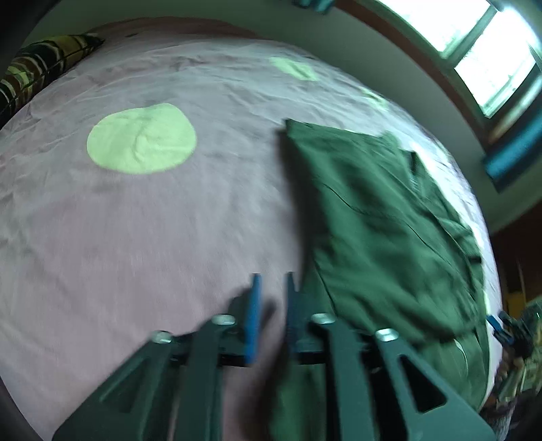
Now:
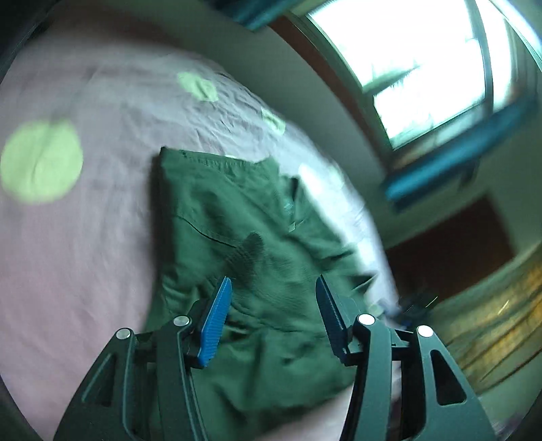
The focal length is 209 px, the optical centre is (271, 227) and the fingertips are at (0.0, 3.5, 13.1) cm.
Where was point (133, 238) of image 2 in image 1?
[272, 210]
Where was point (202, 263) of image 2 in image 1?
[356, 236]
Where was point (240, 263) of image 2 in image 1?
[395, 237]
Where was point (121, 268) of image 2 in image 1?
[260, 243]
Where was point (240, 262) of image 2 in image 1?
[395, 236]
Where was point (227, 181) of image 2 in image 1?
[365, 153]
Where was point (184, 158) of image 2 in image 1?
[312, 130]
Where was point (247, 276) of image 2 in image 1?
[405, 250]
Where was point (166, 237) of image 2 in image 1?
[311, 209]
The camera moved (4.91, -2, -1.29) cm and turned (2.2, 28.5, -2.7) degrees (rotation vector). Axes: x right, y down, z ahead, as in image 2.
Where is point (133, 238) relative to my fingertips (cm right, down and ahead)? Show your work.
In image 1: (272, 210)
Lens distortion: too large to triangulate
Estimated depth ≈ 16.5 cm
Right of the camera ≈ -13.0 cm
Down from the camera ≈ 1.1 cm
From the fingertips = (right, down, depth) - fingertips = (-13.0, 1.1, 16.5) - (0.0, 3.5, 13.1) = (-13.0, -2.4, 3.4) cm
Is that point where the fingertips would close? no
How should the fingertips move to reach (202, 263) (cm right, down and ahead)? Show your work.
In image 1: (356, 236)
Lens distortion: too large to triangulate
Estimated depth ≈ 19.4 cm
Right of the camera ≈ -6.8 cm
Down from the camera ≈ 3.5 cm
From the fingertips = (right, down, depth) - fingertips = (-6.8, 3.5, 19.4) - (0.0, 3.5, 13.1) = (-6.8, 0.0, 6.3) cm
Is that point where the fingertips would close? no
